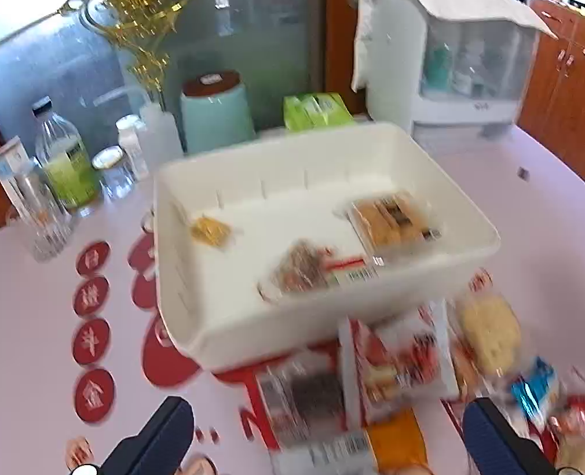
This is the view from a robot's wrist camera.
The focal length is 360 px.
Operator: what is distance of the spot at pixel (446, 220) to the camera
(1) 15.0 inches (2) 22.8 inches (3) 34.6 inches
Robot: (1)
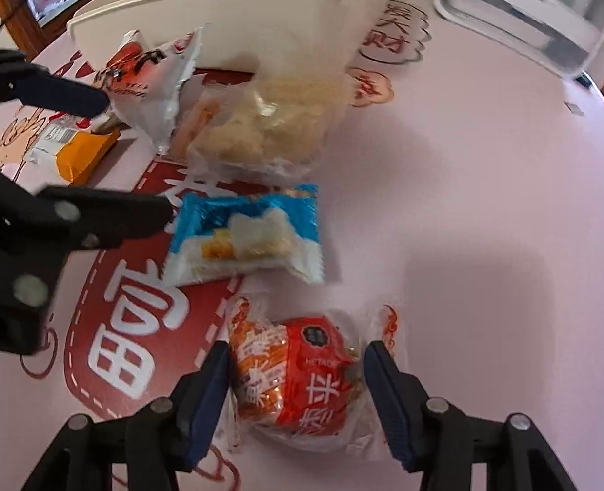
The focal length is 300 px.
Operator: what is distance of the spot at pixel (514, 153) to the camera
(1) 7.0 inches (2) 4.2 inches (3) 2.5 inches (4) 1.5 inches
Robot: (1)
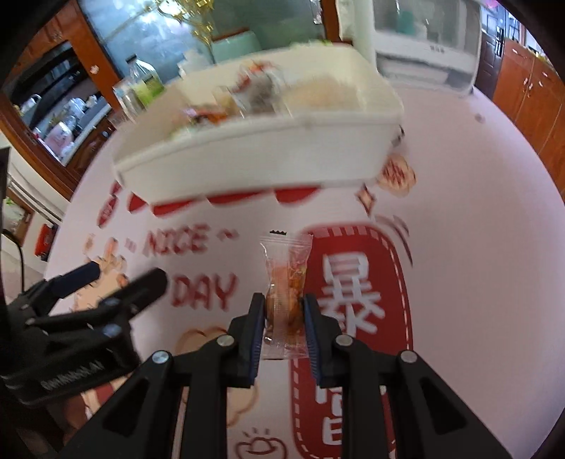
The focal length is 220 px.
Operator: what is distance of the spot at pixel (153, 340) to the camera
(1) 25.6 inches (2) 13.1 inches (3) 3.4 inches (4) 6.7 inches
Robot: (4)
